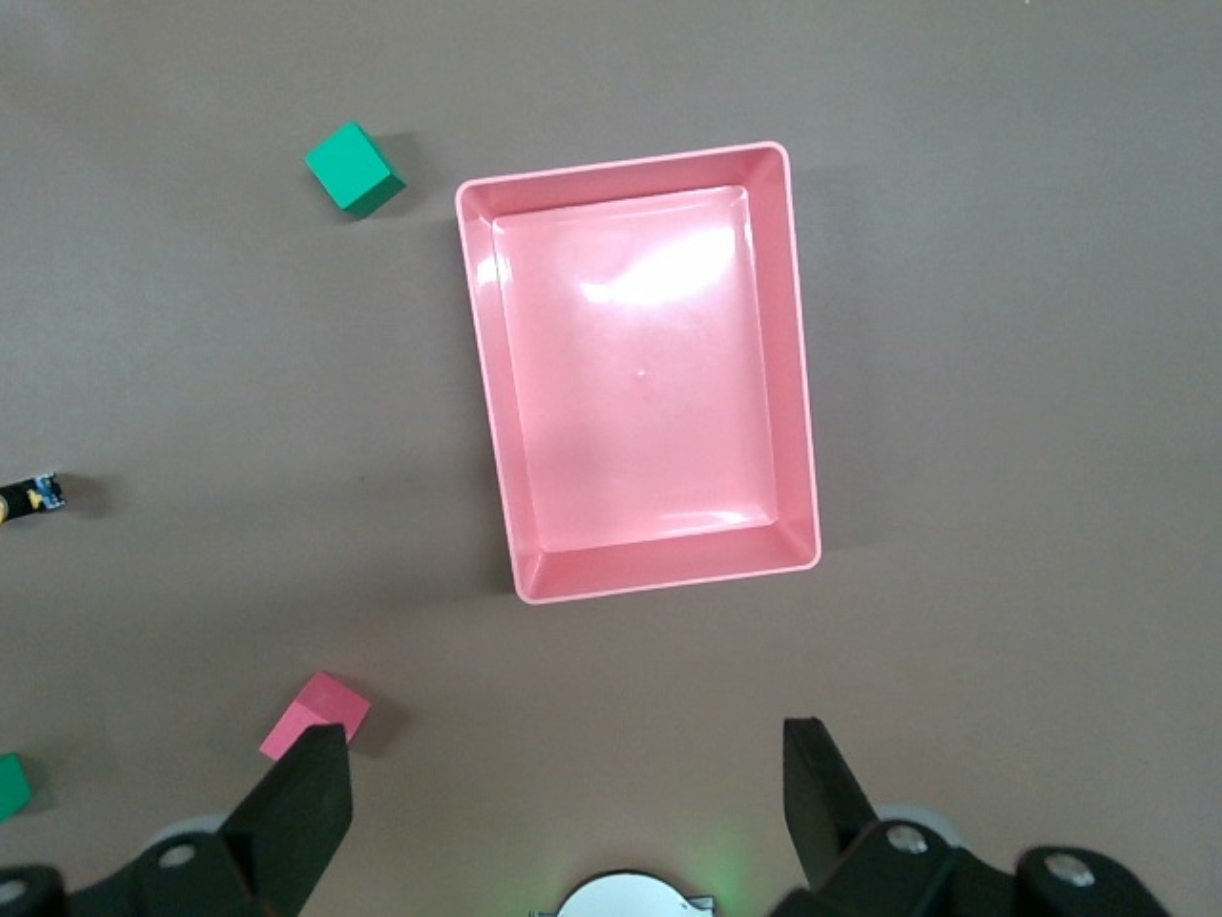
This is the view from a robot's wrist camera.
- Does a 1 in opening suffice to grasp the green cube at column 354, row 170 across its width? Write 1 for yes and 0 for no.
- 0
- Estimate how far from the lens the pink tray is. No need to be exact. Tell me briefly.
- Somewhere near 25 in.
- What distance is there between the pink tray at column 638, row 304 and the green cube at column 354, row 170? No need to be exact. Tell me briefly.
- Looks like 10 in.
